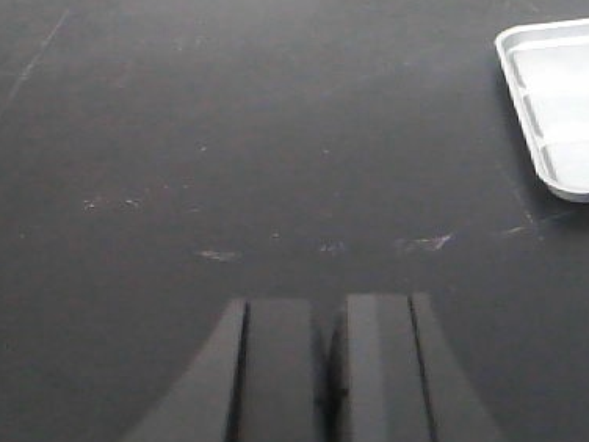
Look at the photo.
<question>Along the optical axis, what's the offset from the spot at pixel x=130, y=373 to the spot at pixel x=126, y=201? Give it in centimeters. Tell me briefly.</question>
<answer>8.1 cm.</answer>
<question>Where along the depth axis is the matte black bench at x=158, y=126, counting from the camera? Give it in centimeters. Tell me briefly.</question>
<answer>42.4 cm, roughly.</answer>
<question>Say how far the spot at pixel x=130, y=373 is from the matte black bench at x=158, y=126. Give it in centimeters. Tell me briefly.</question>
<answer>Looks like 16.7 cm.</answer>
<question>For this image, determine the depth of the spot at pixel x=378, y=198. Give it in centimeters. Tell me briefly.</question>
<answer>Close to 34.8 cm.</answer>
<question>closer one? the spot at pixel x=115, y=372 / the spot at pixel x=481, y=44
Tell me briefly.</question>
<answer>Going with the spot at pixel x=115, y=372.</answer>
